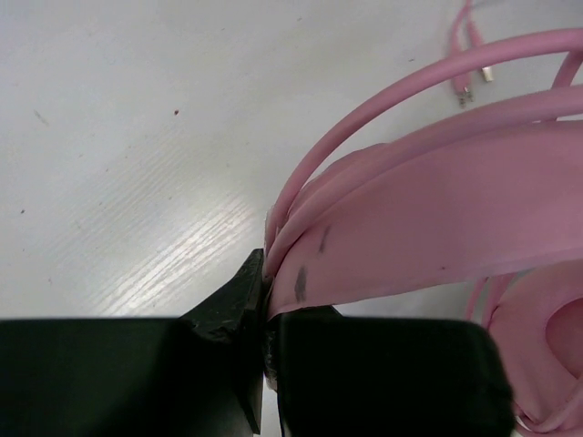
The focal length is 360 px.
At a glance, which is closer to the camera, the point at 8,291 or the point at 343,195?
the point at 343,195

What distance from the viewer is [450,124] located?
0.085 m

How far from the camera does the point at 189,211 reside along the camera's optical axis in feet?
0.975

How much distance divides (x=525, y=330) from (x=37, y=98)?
380 mm

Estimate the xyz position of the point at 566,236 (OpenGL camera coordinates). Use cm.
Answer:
(5.6, -0.3, -7.2)

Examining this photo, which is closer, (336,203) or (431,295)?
(336,203)

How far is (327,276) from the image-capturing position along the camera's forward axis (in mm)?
89

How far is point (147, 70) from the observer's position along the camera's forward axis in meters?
0.294

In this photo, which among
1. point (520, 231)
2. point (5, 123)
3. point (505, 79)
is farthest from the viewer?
point (505, 79)

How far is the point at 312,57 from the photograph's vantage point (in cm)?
30.1

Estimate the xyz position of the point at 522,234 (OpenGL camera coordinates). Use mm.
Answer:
(48, -3, -74)

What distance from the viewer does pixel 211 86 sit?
297 mm

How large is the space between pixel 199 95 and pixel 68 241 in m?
0.162

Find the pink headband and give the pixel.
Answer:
(438, 227)

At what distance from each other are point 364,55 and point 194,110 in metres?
0.152

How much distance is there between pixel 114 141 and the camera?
29.3 cm

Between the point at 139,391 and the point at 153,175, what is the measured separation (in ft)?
0.944

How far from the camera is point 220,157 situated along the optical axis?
298 mm
